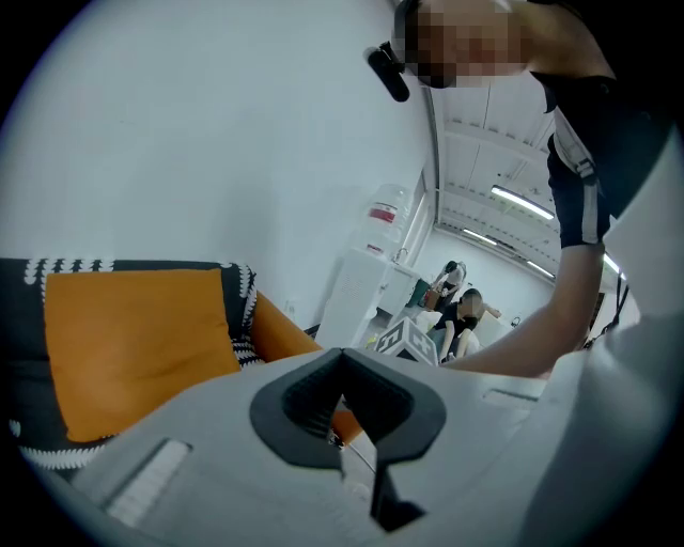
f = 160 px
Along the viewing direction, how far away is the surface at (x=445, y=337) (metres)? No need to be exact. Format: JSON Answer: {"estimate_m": 1.29}
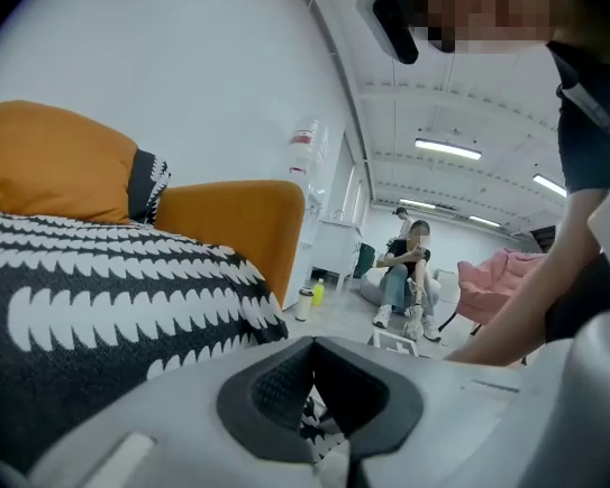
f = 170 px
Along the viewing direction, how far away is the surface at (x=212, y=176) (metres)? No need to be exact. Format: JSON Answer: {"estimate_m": 0.79}
